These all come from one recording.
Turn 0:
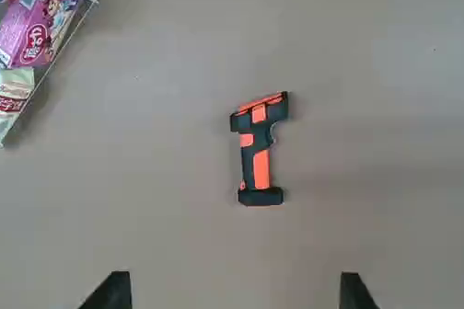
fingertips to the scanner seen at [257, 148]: 45cm.
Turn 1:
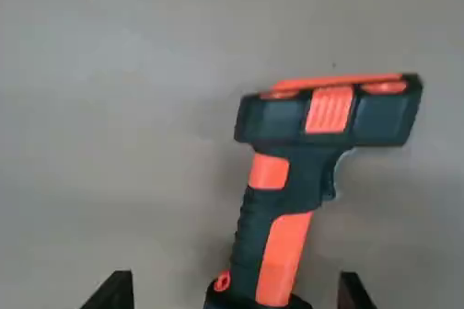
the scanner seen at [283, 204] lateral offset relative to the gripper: Right 2cm.
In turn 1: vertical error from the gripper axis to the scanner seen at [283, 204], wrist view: Up 2cm.
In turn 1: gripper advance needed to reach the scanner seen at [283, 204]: 6cm.
